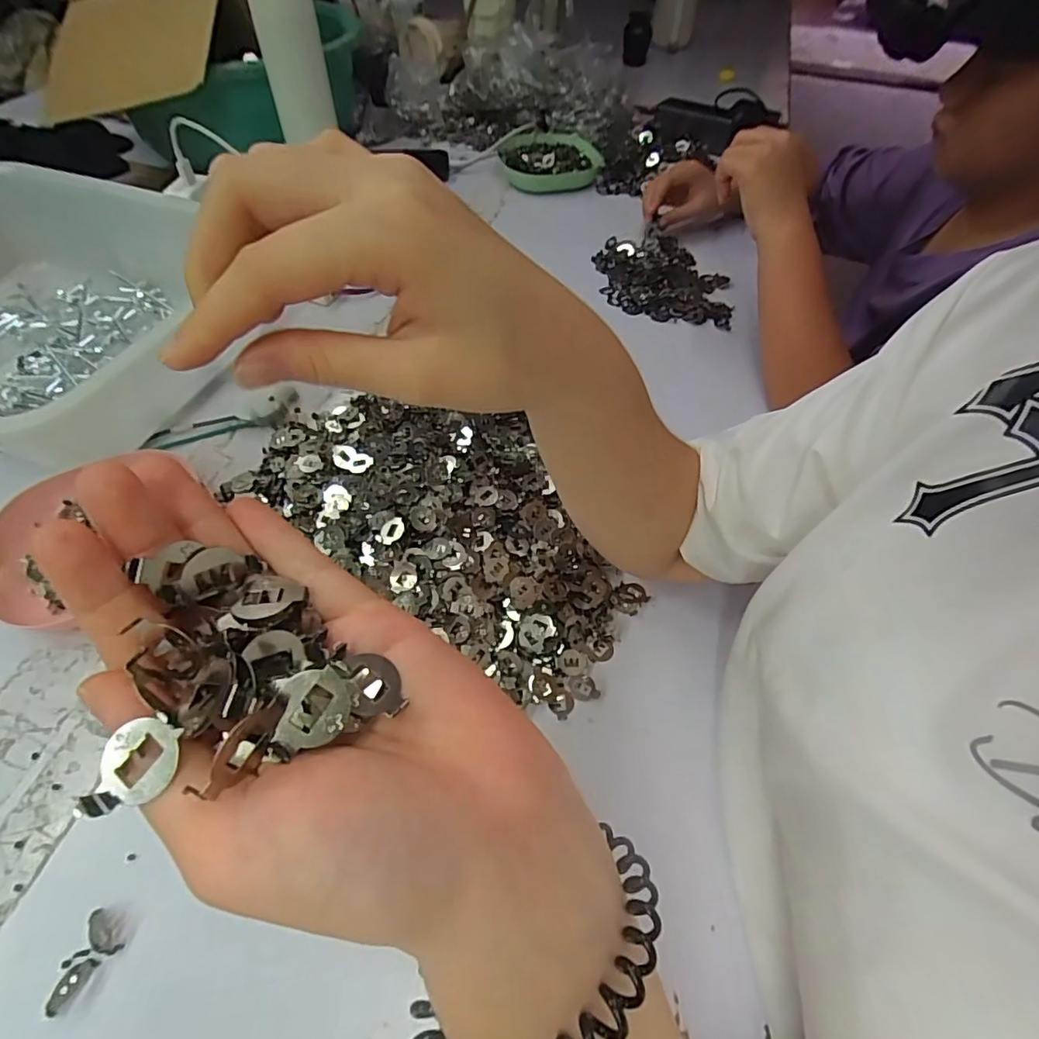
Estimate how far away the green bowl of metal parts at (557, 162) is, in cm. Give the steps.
Edge pixels: (503, 164), (603, 159)
Physical span ≈ 14.4 cm
Span in the image = sqrt((603 - 503)^2 + (164 - 159)^2) = 100 px
Focal length ≈ 550 px
Depth = focal length * physical span / span in the image = 550 * 14.4 / 100 = 79.2 cm
